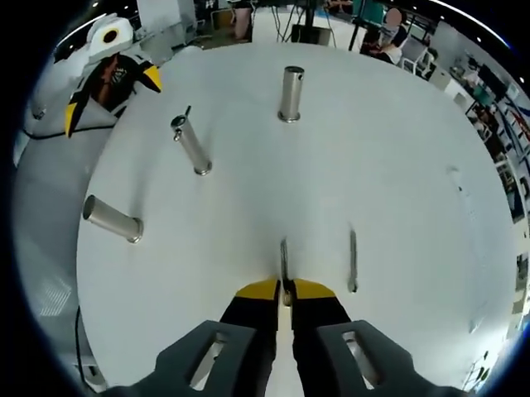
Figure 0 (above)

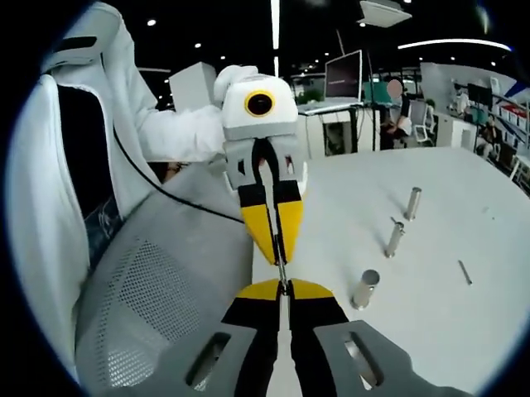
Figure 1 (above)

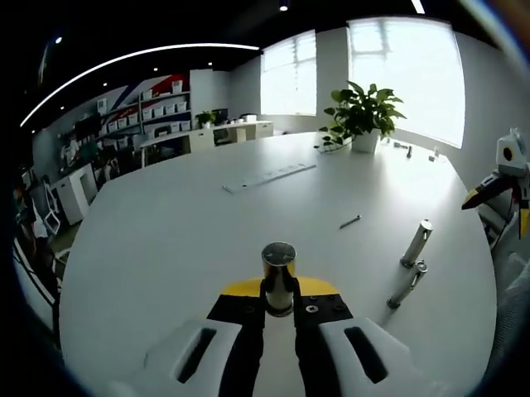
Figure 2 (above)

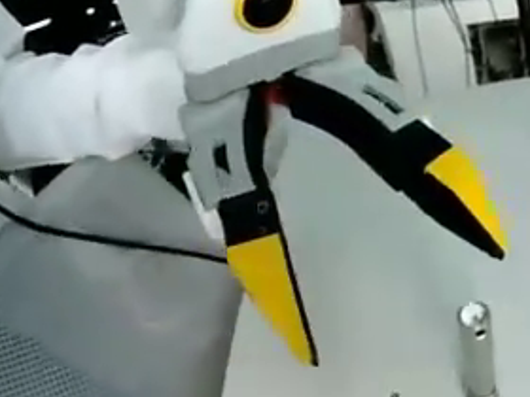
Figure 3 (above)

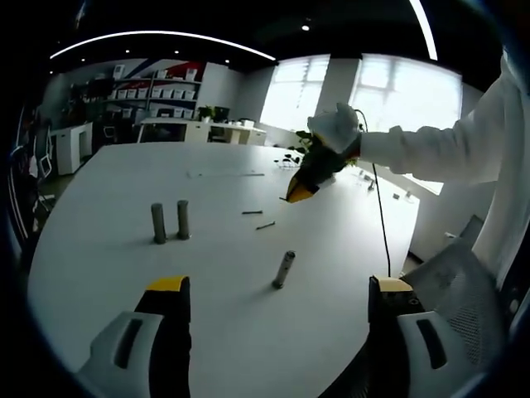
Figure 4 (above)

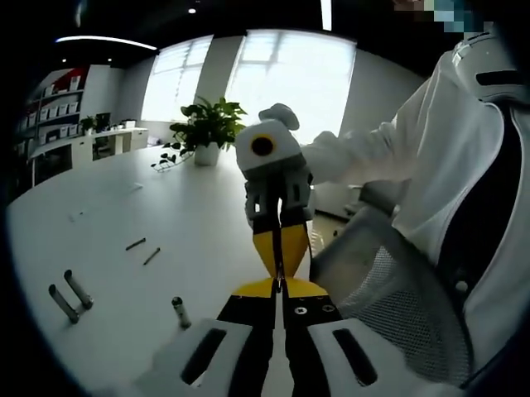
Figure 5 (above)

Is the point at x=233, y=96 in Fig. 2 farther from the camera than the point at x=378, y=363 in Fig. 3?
yes
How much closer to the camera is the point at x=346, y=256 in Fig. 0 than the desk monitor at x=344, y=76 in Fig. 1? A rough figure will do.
19 in
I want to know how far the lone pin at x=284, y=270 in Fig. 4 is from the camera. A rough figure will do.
~9 in
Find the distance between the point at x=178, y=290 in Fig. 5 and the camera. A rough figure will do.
~9 in
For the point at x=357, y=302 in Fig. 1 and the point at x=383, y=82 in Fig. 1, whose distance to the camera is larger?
the point at x=383, y=82 in Fig. 1
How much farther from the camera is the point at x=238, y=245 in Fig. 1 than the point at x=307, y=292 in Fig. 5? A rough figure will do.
9 in
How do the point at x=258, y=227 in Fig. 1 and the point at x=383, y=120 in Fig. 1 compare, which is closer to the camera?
the point at x=258, y=227 in Fig. 1
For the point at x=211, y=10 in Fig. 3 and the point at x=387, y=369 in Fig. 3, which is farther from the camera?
the point at x=387, y=369 in Fig. 3
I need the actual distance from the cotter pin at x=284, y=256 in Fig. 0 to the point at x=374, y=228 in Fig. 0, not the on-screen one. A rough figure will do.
~3 in
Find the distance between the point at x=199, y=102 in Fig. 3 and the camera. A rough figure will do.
~7 in
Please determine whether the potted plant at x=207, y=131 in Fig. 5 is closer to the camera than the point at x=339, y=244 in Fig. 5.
no
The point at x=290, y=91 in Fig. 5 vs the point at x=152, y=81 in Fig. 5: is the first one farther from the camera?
no
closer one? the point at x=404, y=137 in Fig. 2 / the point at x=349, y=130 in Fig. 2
the point at x=349, y=130 in Fig. 2
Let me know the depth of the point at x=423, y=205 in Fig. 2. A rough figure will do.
~13 in
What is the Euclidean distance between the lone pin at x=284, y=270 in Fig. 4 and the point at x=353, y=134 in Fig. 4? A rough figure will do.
~9 in
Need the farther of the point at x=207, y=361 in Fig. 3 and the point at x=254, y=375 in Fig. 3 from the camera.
the point at x=207, y=361 in Fig. 3
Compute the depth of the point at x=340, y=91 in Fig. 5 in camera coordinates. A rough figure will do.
~78 in
